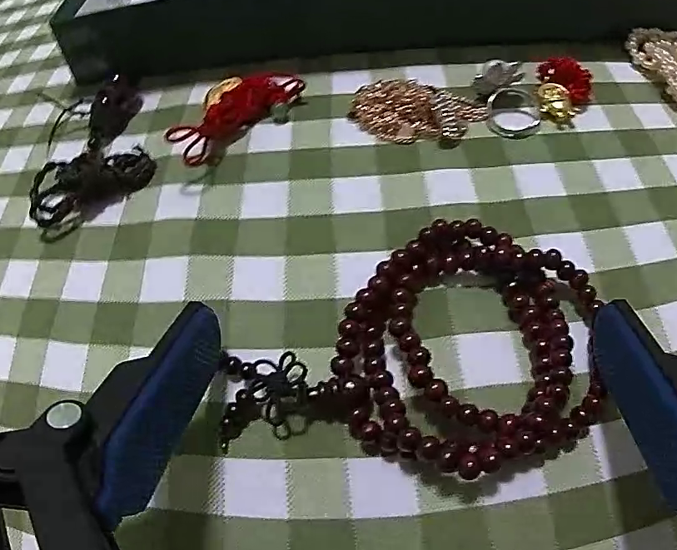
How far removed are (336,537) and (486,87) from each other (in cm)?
15.1

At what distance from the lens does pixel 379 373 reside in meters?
0.117

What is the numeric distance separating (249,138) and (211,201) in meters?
0.030

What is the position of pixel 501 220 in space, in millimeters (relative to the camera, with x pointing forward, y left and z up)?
(144, -48, 15)

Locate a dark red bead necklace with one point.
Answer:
(459, 351)

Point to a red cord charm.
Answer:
(234, 114)

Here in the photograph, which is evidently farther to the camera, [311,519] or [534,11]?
[534,11]

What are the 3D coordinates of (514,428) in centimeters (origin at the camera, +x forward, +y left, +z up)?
(10.2, -3.6, -3.4)

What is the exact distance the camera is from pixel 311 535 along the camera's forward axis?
0.343 ft

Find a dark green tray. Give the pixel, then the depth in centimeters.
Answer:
(409, 18), 18.1 centimeters

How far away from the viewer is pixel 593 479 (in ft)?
0.334

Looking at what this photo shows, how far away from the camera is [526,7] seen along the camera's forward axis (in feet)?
0.571

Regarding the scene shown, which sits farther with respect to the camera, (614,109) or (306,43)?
(306,43)

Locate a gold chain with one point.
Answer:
[409,110]

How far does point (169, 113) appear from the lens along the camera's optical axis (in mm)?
186

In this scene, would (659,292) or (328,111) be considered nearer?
(659,292)

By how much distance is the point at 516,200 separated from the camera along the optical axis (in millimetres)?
148

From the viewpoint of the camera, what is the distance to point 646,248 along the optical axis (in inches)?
5.21

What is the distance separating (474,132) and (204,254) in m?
0.097

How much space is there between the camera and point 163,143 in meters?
0.177

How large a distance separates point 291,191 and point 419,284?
53 mm
